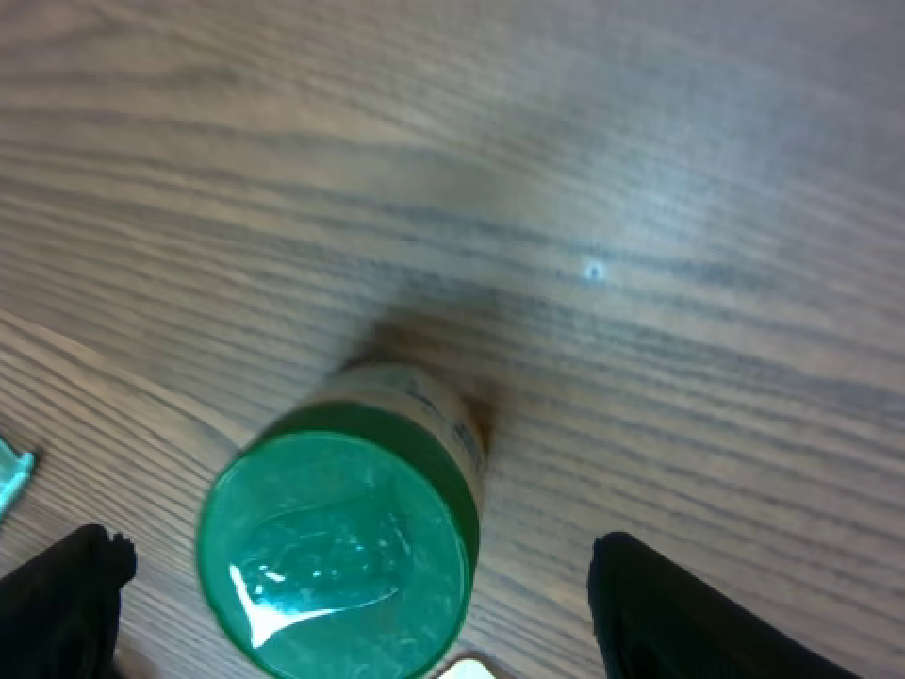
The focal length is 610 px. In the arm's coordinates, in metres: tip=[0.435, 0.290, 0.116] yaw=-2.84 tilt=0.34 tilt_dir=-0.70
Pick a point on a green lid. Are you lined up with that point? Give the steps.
Green lid: at (340, 530)
Going straight down, the gripper lands at: (403, 471)
Offset right in the image ≈ -0.014 m
Offset up in the image ≈ -0.014 m
Image right, in the arm's axes = (cos(yaw), sin(yaw)) = (cos(-2.84), sin(-2.84)) = (-0.955, -0.297)
Image up, in the arm's axes = (-sin(yaw), cos(yaw)) = (0.297, -0.955)
Move = offset right · image right + offset up · image up = -0.014 · (-0.955, -0.297) + (-0.014) · (0.297, -0.955) = (0.009, 0.018) m
New position = tip + move = (0.435, 0.290) + (0.009, 0.018) = (0.444, 0.308) m
Distance to move = √(0.009² + 0.018²) = 0.02012 m
Lined up (within 0.02 m)? 0.02012 ≥ 0.02, so no
